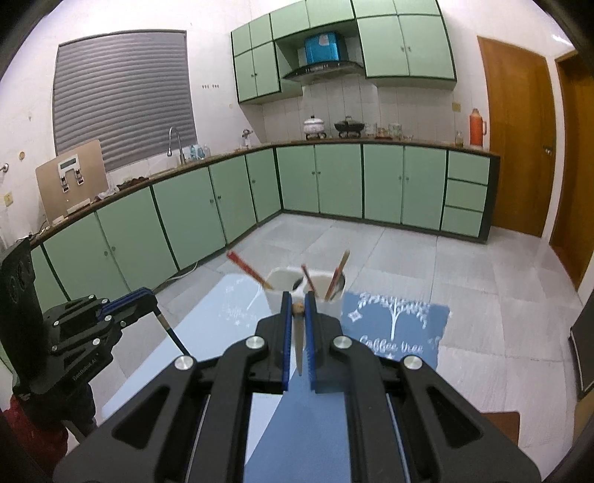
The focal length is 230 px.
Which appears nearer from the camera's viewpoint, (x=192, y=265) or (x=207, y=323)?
(x=207, y=323)

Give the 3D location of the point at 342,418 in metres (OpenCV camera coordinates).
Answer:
(0.071, 0.280, 0.278)

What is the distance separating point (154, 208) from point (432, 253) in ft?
6.668

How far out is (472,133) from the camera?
1295 millimetres

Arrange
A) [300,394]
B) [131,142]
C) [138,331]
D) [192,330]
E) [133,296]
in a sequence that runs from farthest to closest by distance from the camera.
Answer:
[131,142] → [138,331] → [192,330] → [300,394] → [133,296]

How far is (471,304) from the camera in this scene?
39.55 inches

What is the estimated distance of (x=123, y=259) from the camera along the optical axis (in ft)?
3.858

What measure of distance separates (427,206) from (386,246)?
516 millimetres

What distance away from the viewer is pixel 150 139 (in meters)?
1.584

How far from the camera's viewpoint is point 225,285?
63.1 centimetres

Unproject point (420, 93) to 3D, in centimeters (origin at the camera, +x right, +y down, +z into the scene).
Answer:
(119.7, -145.8, 162.6)

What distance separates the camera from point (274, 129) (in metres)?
2.693

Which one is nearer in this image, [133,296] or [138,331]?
[133,296]

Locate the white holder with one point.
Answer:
(274, 301)

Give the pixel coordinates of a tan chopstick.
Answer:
(299, 334)

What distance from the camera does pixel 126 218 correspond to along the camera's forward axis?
115.4cm

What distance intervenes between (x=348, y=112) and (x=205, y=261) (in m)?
2.062

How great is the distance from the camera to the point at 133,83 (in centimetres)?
122.3

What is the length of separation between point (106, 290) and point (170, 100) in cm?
176.5
